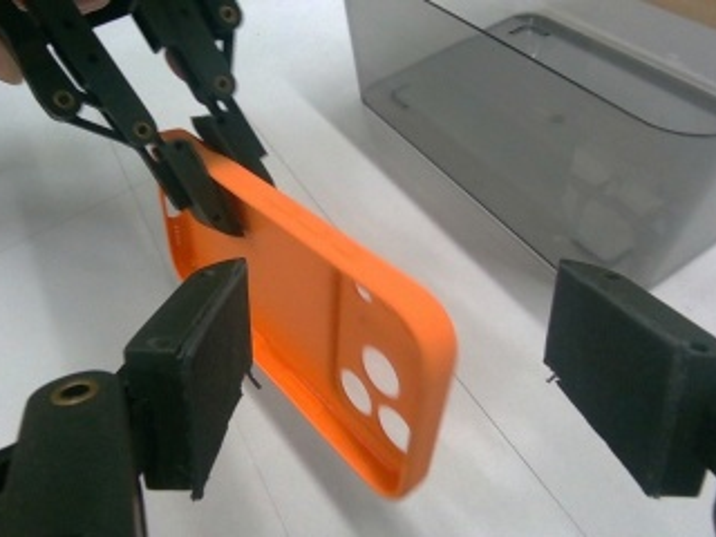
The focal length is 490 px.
Input: Give me the depth of point <513, 314>. Tell me briefly.
Output: About 22.8 cm.
Input: how far away is point <692, 470> from the camera in this shot
Answer in a sentence.
Output: Point <692, 470> sits about 7.2 cm away.
Input: Of point <699, 392> and point <12, 394>, which sits deeper in the scene? Answer in a sentence.
Output: Point <12, 394> is further.
Input: Point <470, 365>: less than 50 cm from camera?
Output: yes
Input: Give me the depth of point <177, 370>. Answer in a sentence.
Output: It's 6.5 cm away.
